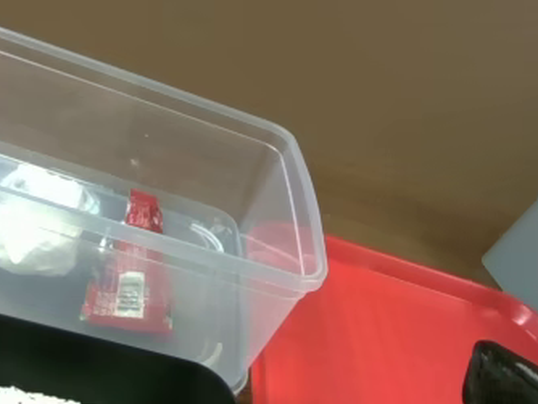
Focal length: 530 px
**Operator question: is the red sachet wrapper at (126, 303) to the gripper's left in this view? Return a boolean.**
True

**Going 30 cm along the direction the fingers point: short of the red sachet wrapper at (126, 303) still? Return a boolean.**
False

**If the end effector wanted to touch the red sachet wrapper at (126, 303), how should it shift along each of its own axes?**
4.4 cm to the left; 9.6 cm down; 13.7 cm forward

